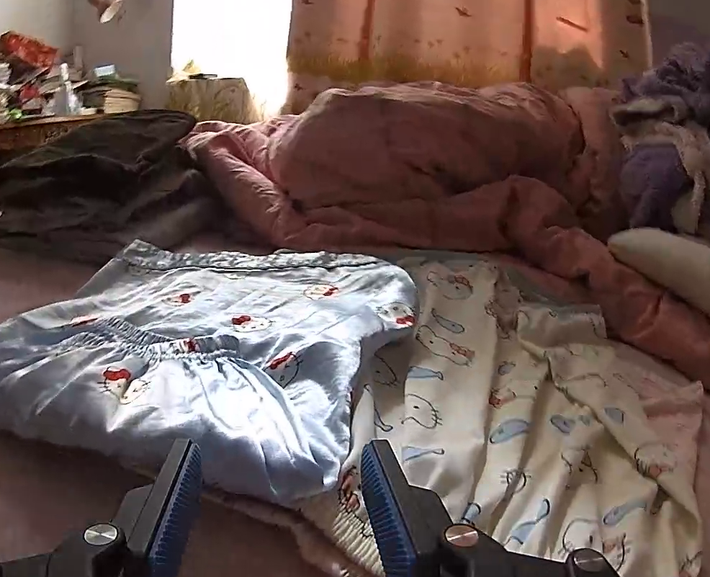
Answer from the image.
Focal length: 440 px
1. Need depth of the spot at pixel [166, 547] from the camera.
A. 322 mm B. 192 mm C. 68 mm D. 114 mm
C. 68 mm
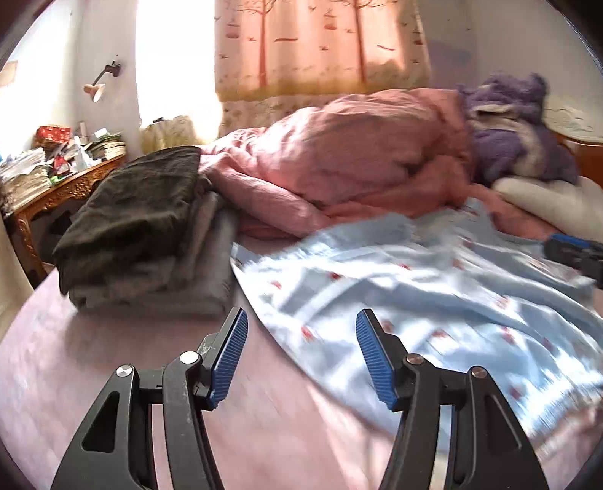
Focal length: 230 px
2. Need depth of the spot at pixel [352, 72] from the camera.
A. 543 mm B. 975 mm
B. 975 mm
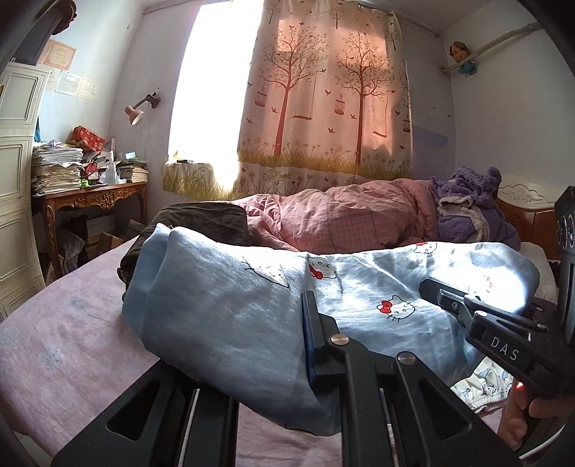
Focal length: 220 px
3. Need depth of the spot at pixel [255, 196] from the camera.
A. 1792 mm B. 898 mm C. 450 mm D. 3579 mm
B. 898 mm
